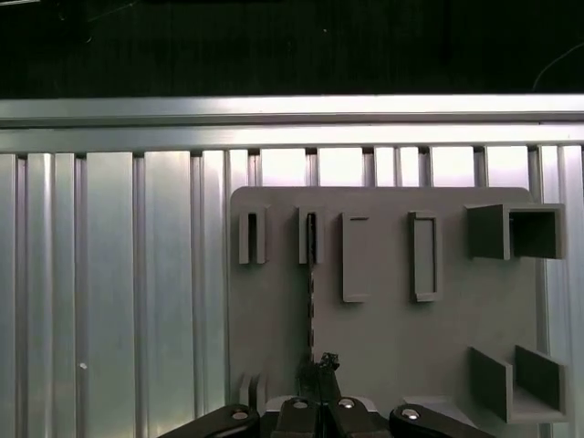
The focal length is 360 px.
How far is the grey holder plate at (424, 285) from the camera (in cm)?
24.5
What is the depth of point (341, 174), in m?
0.249
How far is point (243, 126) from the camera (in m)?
0.250
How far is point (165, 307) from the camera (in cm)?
24.3
